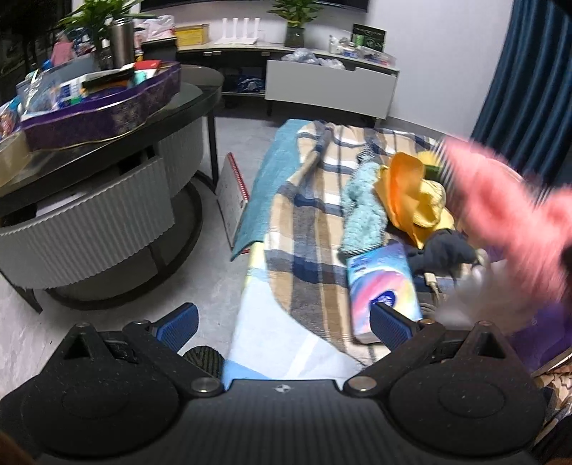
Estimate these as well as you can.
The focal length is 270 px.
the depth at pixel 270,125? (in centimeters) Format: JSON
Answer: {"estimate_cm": 122.0}
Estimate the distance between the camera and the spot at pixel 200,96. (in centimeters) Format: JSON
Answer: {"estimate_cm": 37.6}
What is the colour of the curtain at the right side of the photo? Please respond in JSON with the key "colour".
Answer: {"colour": "blue"}
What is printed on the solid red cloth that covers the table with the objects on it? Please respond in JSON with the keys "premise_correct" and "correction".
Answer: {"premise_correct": false, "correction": "The cloth visible on the table is not solid red; it has a plaid pattern that includes dark blue, brown and white."}
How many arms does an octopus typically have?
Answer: Eight arms.
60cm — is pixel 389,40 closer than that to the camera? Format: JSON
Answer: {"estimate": false}
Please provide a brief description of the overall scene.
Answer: The photo shows an indoor room viewed from above a black gripper with blue tips, which points towards a table covered with a plaid cloth. Various soft-looking items and a colourful package lie on the table, while a blurred pink object appears at the right. A dark table with a purple tray stands at the left, and potted plants and a white counter are visible in the background.
